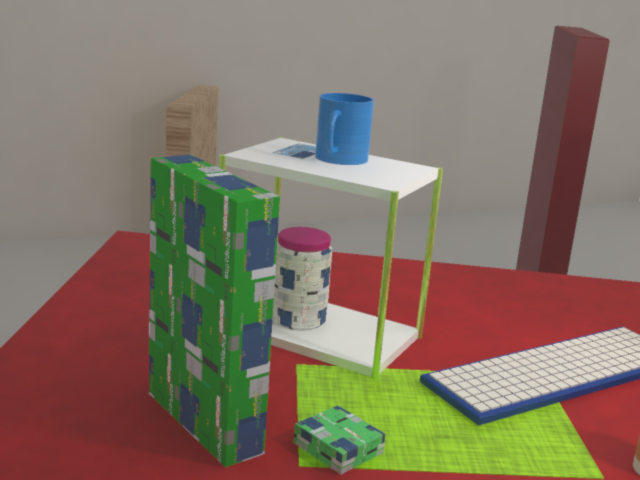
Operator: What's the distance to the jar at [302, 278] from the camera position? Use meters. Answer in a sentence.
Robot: Relative to the camera, the jar at [302, 278] sits at a depth of 1.30 meters.
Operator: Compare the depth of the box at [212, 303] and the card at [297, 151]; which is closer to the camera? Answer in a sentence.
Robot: Checking the box at [212, 303] against the card at [297, 151], the one with less depth is the box.
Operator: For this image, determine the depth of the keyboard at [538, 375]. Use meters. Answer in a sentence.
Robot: The keyboard at [538, 375] has a depth from the camera of 1.24 meters.
